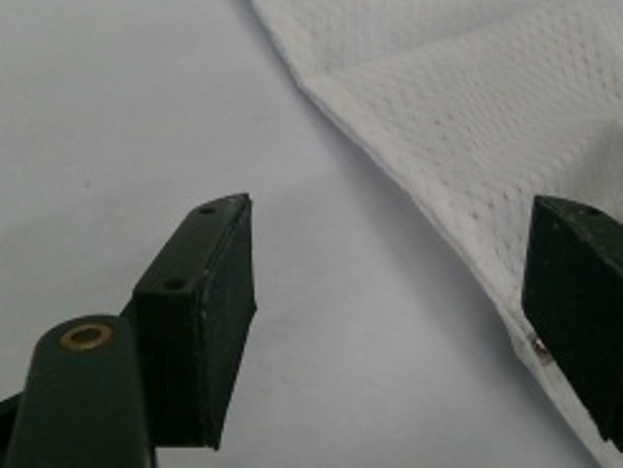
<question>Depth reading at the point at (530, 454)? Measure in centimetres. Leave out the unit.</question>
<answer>15.7</answer>
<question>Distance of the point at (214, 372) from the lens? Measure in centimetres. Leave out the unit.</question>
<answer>8.0</answer>
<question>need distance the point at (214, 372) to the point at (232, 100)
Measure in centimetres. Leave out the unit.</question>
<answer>11.8</answer>
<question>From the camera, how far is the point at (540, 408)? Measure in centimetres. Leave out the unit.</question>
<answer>16.3</answer>
